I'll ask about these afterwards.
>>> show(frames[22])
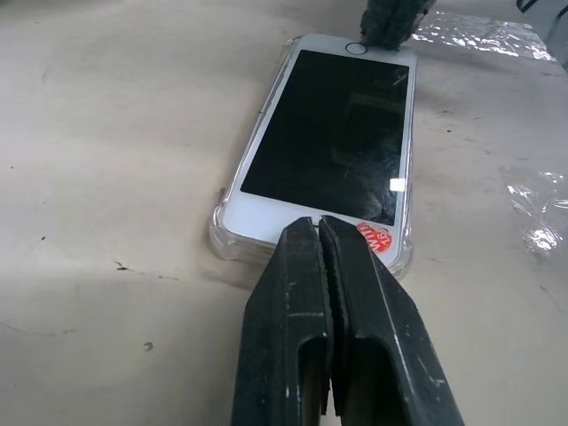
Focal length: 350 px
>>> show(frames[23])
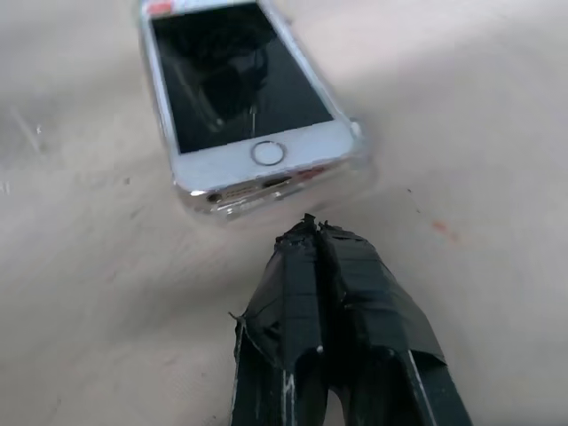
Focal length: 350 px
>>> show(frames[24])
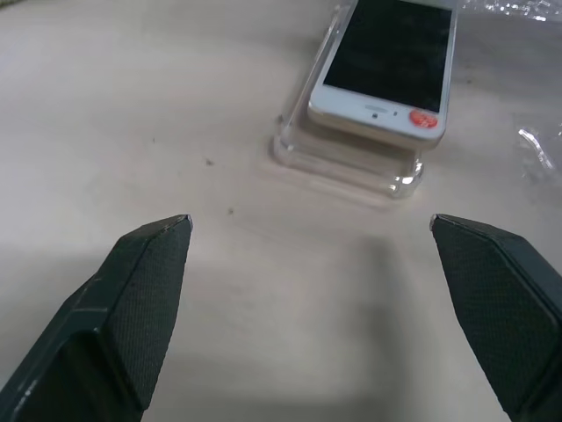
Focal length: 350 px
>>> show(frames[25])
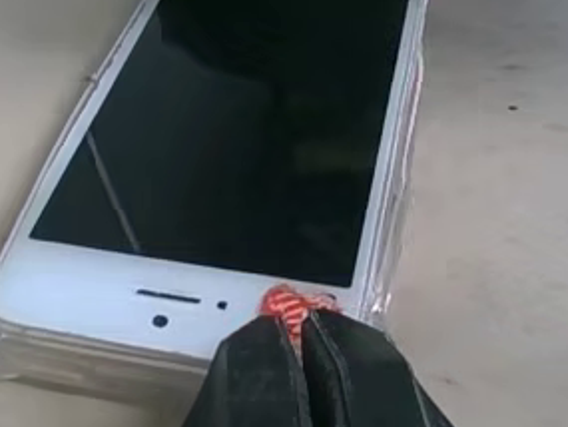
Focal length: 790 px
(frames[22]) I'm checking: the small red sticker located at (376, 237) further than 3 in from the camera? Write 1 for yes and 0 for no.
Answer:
1
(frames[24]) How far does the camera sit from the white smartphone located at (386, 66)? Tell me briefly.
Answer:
About 6.1 in from the camera.
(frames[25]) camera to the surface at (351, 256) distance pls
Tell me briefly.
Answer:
I'd estimate 4.8 in.
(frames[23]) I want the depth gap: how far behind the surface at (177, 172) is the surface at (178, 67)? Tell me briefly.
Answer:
Looks like 1.2 in.
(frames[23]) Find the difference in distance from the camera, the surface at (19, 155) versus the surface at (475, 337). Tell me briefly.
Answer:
Estimated 1.7 in.
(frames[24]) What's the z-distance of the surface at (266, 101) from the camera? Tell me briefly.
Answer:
The depth is 6.4 in.
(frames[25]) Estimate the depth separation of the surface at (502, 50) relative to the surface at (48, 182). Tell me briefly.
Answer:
About 2.1 in.
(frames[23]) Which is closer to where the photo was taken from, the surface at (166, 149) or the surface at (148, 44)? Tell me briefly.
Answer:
The surface at (166, 149), it seems.
